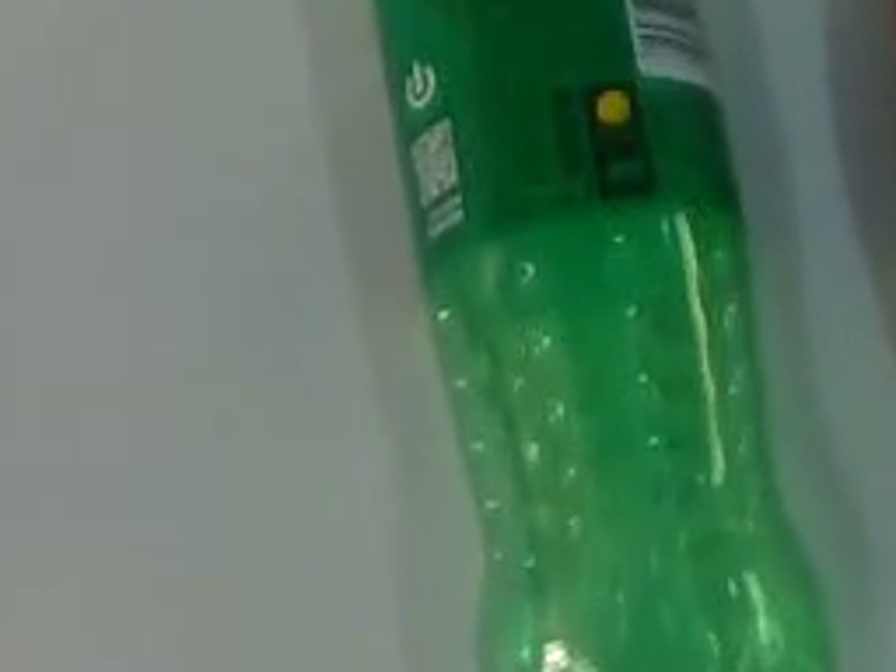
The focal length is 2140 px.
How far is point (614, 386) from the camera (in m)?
0.367
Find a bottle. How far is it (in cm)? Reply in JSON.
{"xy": [656, 642], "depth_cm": 36.2}
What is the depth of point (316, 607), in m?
0.407
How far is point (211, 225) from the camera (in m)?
0.426
